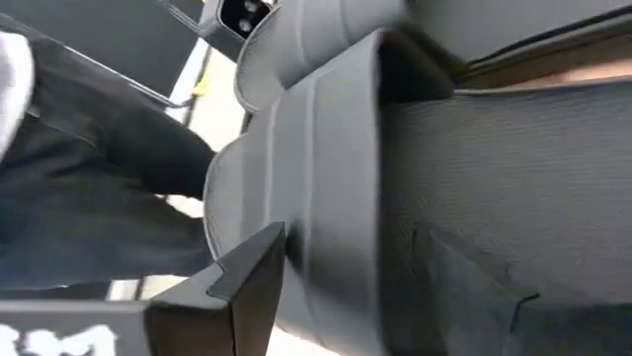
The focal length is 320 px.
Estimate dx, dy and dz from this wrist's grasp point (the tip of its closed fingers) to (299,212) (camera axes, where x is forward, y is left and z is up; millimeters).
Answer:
(4, 17, 7)

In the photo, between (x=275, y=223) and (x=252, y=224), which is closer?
(x=275, y=223)

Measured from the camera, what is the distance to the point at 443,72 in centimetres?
13.5

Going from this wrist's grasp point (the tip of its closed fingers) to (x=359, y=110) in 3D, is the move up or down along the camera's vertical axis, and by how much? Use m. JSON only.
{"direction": "up", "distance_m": 0.041}

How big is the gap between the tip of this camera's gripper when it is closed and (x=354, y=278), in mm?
19

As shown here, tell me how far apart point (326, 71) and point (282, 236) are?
6.3 centimetres

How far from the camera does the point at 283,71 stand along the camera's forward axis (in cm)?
17.0

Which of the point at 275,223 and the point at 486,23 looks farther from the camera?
the point at 486,23

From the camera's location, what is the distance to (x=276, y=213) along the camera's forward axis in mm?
126

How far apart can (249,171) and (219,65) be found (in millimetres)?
2126

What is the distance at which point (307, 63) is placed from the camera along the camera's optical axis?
154 mm

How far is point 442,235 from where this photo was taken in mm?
90

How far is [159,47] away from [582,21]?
240.3 cm

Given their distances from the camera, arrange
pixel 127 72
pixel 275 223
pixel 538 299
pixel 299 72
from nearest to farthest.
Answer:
pixel 538 299
pixel 275 223
pixel 299 72
pixel 127 72

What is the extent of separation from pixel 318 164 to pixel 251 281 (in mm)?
52

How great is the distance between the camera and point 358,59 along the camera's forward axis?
0.106m

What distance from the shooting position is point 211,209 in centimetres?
19.3

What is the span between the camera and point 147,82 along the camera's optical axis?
2067mm

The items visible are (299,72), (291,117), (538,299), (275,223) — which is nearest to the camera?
(538,299)

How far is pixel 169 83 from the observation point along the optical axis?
2.157 metres

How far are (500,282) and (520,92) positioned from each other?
0.287ft

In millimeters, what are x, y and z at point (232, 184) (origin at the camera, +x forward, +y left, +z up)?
(181, 48, -2)

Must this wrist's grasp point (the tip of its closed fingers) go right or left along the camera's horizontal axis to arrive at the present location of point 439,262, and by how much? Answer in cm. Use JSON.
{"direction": "right", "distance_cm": 2.2}

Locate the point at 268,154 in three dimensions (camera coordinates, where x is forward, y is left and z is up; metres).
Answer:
(0.137, 0.021, 0.011)

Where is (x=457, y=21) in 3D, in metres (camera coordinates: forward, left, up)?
(0.140, -0.063, 0.070)

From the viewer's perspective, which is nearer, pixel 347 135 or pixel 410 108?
pixel 347 135

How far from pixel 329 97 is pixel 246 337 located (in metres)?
0.080
